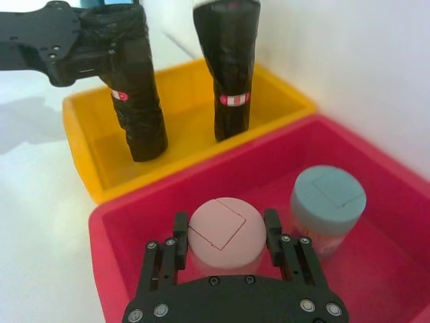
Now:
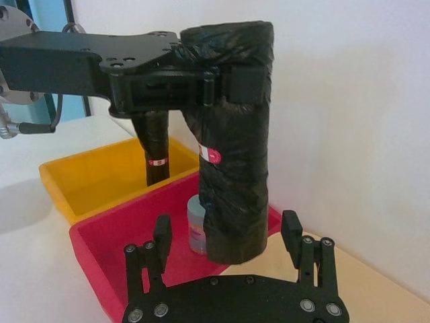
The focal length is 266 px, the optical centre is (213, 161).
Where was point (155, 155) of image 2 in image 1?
[231, 87]
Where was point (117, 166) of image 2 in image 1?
[172, 102]
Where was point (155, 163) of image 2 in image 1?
[229, 101]
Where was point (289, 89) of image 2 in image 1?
out of view
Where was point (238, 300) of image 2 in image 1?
on the gripper
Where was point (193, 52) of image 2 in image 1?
moved
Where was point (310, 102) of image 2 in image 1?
out of view
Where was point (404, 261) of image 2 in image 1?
out of view
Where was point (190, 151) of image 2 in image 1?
[284, 82]
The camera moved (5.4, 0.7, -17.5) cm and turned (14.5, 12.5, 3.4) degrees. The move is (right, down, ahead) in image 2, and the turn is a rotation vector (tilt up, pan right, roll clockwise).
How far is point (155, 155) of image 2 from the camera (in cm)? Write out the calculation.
In image 1: (231, 87)
Lens distortion: small
Corrected for the turn = (231, 87) rotated by (-14.5, -12.5, -3.4) degrees = (170, 157)
Disparity in x = 170 - 155 = 15 px
Pixels from centre = 170 - 213 = -43 px
Depth = (focal length * move right - pixels from centre * move ahead) / disparity = (266 * 5.4 - (-43) * (-17.5)) / 15 = (1436.4 - 752.5) / 15 = 683.9 / 15 = 45.6 cm
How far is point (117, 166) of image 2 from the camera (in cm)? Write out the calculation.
In image 1: (172, 102)
Lens distortion: small
Corrected for the turn = (172, 102) rotated by (-14.5, -12.5, -3.4) degrees = (109, 173)
Disparity in x = 109 - 117 = -8 px, too small to triangulate
Depth: about 54.6 cm
